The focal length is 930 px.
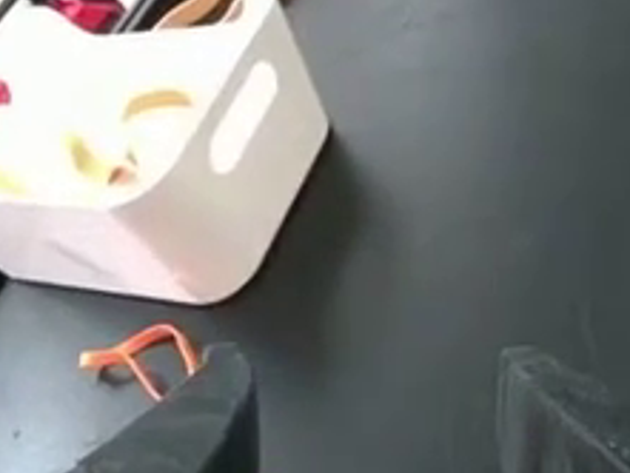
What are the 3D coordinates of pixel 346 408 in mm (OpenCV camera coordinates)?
(12, 66, 353)

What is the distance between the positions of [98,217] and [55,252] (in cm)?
7.3

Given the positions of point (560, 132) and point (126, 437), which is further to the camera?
point (560, 132)

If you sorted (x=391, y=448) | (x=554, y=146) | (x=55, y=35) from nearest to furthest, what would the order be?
(x=391, y=448)
(x=554, y=146)
(x=55, y=35)

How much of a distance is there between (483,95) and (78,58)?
0.229m

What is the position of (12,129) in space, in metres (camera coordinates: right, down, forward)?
(-0.168, -0.059, 0.507)

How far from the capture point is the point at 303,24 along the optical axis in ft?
1.766

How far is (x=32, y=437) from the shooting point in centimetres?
41.8

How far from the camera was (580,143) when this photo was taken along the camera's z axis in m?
0.386

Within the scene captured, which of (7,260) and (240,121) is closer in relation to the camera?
(240,121)

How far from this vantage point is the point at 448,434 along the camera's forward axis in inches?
12.87

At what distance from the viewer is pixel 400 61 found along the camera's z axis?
0.476 m

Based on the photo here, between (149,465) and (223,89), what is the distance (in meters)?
0.321

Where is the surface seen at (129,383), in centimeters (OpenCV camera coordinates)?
(-8.4, 6.6, 41.4)

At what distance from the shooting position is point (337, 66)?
0.497 m

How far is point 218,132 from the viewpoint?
383 millimetres

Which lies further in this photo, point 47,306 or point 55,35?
point 55,35

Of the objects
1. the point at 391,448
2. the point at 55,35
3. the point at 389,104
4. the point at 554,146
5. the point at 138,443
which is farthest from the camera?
the point at 55,35

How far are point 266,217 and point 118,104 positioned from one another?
0.144 m

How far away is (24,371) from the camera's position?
1.480 ft

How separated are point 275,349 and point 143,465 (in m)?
0.316

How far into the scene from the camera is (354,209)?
1.382ft

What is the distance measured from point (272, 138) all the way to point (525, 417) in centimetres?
33.2
